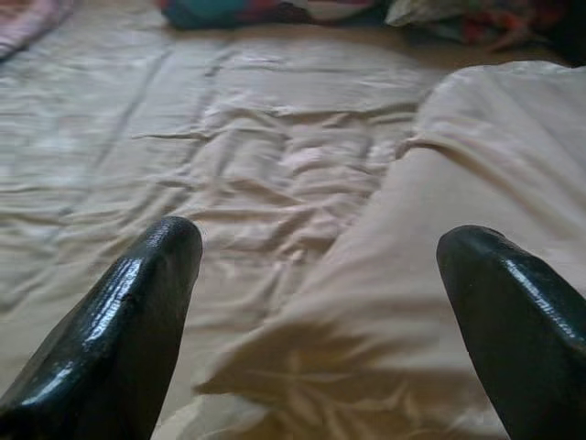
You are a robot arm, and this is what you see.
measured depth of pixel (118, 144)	60.4 cm.
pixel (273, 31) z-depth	93.5 cm.
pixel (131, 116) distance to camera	66.7 cm.
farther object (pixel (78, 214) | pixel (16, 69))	Pixel (16, 69).
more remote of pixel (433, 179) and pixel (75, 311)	Pixel (433, 179).
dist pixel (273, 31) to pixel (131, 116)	46.8 cm.
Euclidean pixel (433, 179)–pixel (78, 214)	44.5 cm.
